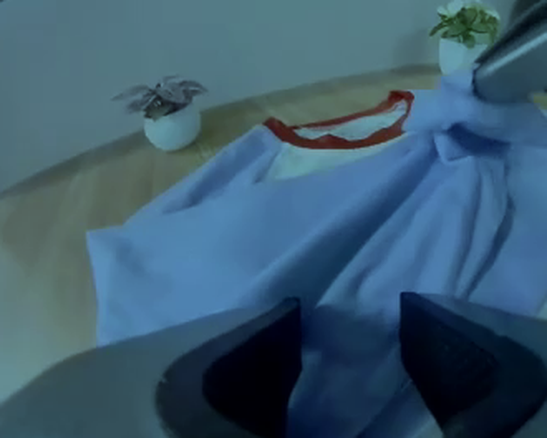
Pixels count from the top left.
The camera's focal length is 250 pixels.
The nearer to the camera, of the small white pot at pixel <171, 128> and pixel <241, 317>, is pixel <241, 317>.
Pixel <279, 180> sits 18.8 cm from the camera.
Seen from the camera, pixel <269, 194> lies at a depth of 17.8 cm.
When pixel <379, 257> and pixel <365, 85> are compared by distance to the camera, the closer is pixel <379, 257>.
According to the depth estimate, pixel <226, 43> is 30.7 cm from the camera.
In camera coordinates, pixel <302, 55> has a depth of 34.6 cm.
